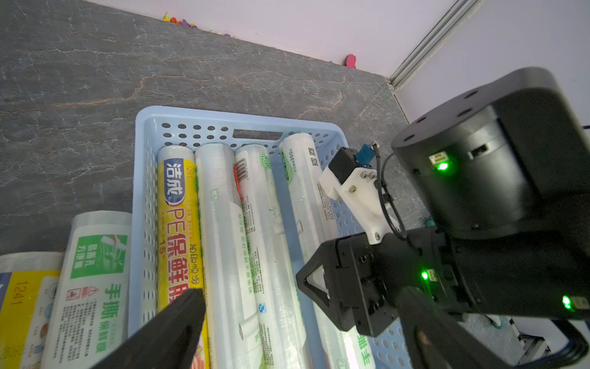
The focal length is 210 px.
Q: Forward distance along the gripper's pointing direction, fingertips to the basket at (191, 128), in inches?
A: 6.7
Q: Forward distance along the gripper's pointing direction, fingertips to the yellow roll at (179, 237), in inches?
A: 3.9
Q: Find the left/right offset of the yellow roll at (179, 237) relative to the tips of the gripper. (Unit: inches)
A: left by 4.6
